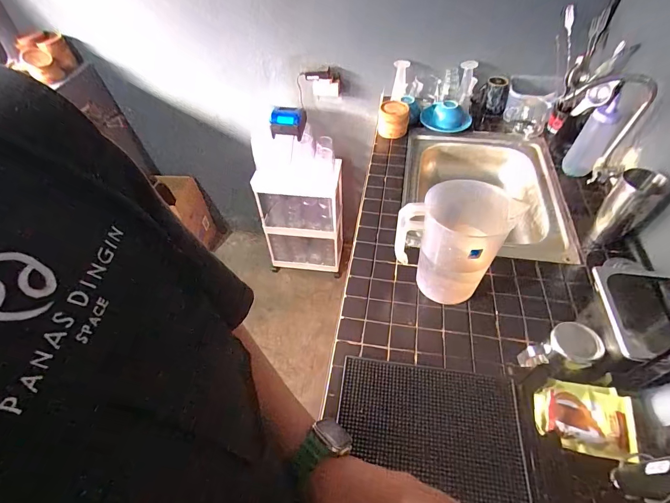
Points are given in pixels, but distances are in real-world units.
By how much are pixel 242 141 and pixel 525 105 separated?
1149 millimetres

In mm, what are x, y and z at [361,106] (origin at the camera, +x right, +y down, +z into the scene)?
(102, -555, 1333)

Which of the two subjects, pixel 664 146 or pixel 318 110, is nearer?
pixel 664 146

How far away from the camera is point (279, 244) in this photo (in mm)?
1784

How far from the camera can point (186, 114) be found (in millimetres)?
1637

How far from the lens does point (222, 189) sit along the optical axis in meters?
1.891

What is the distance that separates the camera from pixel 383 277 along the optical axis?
2.522ft

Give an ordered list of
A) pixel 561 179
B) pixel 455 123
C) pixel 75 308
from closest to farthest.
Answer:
1. pixel 75 308
2. pixel 561 179
3. pixel 455 123

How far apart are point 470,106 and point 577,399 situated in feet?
3.360

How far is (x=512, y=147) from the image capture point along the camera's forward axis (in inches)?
43.39

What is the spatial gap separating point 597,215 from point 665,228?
0.125m

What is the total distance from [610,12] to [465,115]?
44.0 centimetres

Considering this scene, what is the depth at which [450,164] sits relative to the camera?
1.138m

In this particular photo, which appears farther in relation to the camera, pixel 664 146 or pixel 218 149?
pixel 218 149

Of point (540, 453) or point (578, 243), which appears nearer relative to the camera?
point (540, 453)

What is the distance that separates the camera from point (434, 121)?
3.722 ft

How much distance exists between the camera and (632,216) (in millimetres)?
732

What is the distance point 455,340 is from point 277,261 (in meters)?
1.311

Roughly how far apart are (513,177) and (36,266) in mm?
1184

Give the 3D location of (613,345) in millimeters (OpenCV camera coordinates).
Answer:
(432, 146, 540)

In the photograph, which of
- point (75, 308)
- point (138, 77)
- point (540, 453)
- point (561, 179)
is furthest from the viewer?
point (138, 77)

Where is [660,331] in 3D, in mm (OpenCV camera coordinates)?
(577, 141, 617)

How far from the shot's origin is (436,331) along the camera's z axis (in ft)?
2.211
